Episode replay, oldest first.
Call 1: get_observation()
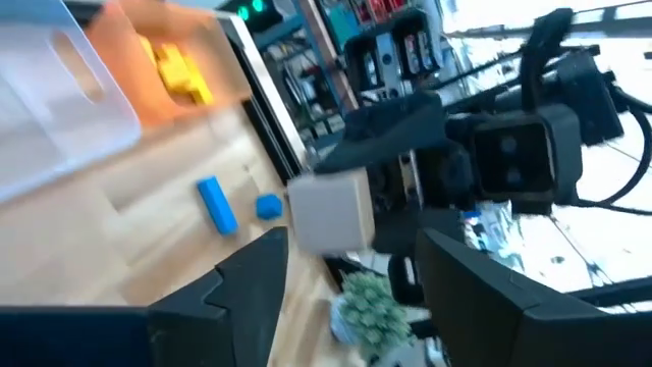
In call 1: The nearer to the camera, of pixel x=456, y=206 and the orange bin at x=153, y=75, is pixel x=456, y=206.
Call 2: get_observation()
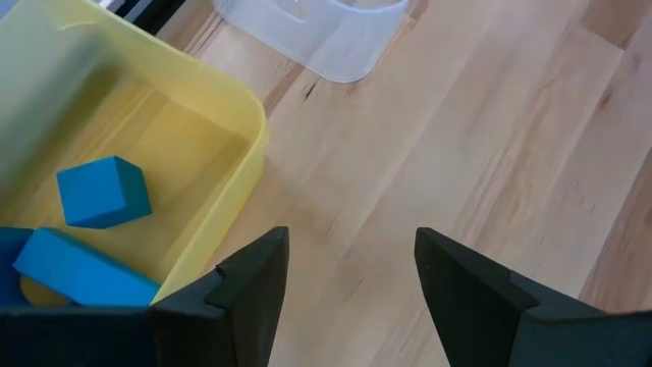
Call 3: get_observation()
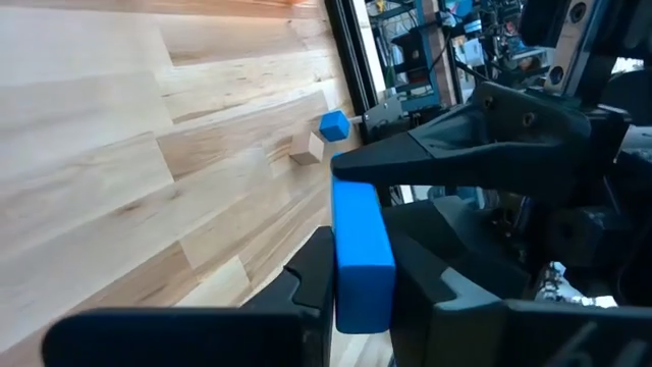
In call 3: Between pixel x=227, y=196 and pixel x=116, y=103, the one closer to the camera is pixel x=116, y=103.
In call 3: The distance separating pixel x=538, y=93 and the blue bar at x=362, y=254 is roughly 12.5 centimetres.
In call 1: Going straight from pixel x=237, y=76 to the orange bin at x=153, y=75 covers 17.4 centimetres.
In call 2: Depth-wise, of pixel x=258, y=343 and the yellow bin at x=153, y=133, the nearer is pixel x=258, y=343.
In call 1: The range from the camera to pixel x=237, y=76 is 48.7 centimetres.
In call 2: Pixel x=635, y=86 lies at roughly 22.4 centimetres from the camera.
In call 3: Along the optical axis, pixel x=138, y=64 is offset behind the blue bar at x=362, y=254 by 17.1 centimetres.
